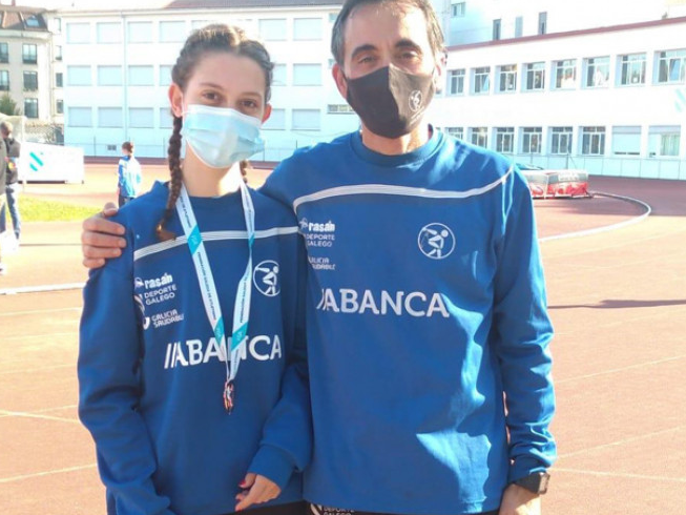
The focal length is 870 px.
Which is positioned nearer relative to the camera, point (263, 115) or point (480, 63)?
point (263, 115)

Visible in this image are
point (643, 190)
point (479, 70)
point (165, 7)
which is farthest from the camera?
point (165, 7)

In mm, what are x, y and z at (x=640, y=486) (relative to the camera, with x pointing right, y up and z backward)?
(1781, -1370, -5269)

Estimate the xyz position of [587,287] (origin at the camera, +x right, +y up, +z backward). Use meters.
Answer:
(3.52, -0.43, -12.67)

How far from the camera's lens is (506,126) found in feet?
191

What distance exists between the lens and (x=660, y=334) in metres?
9.53

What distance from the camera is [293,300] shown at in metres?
2.59

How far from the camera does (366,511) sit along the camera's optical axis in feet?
7.84

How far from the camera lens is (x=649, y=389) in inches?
290

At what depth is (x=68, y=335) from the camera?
9029 millimetres

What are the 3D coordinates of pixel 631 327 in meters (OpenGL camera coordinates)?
(3.25, -0.79, -9.92)

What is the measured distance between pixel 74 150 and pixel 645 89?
102 feet

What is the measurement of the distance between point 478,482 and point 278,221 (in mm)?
935

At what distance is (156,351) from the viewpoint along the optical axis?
2419 mm

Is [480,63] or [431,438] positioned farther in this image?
[480,63]

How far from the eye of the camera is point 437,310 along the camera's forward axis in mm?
2380

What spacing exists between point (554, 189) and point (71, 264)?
2331 centimetres

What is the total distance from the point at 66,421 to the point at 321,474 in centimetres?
430

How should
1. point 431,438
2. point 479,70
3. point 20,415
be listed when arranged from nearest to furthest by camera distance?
point 431,438 < point 20,415 < point 479,70

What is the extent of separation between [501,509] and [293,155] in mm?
1204

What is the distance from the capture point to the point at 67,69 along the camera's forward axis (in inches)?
2994

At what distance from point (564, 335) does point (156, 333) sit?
7.65 metres
